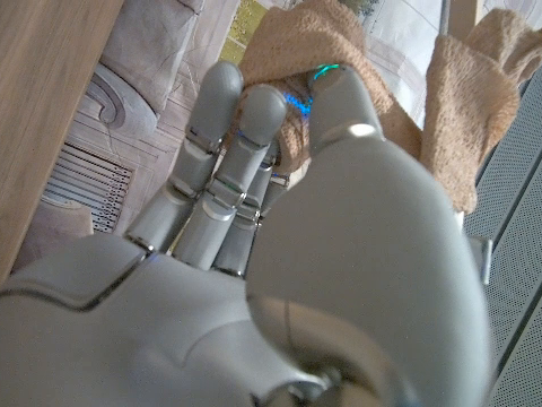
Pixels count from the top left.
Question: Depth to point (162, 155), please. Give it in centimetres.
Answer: I'd say 50.1 cm.

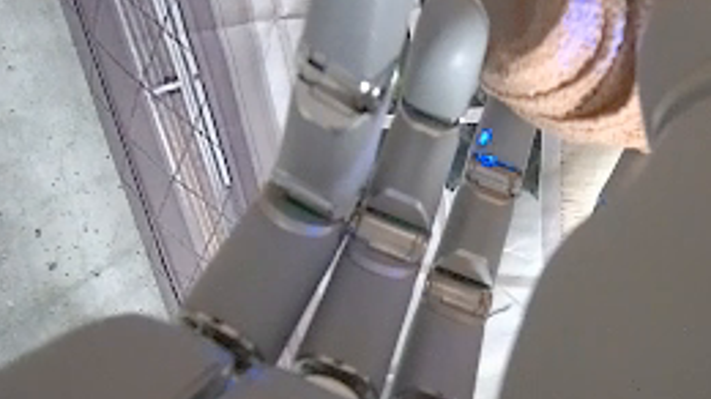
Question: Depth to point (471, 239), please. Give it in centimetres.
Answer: I'd say 14.1 cm.

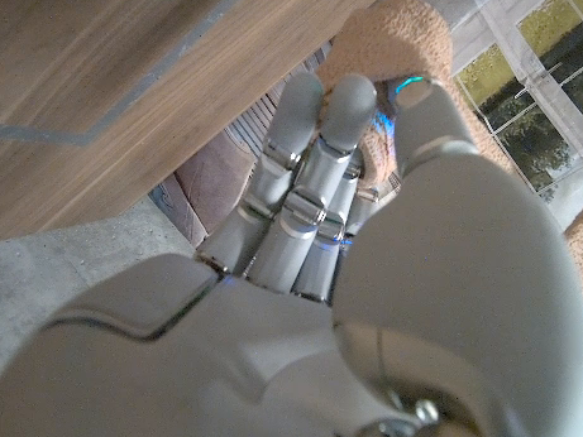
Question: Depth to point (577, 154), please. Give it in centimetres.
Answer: I'd say 43.9 cm.

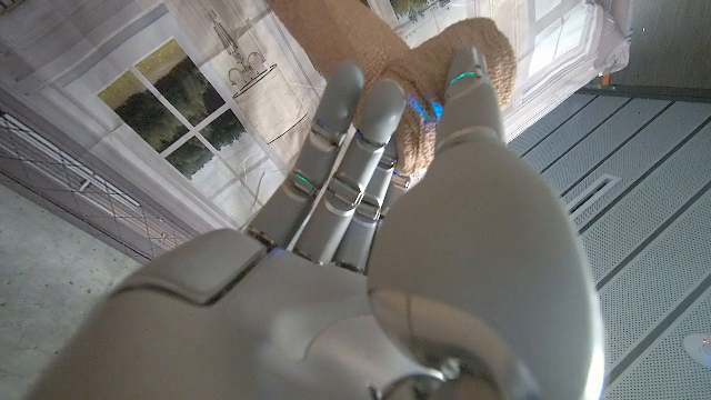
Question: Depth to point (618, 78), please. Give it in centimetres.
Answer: I'd say 180.9 cm.

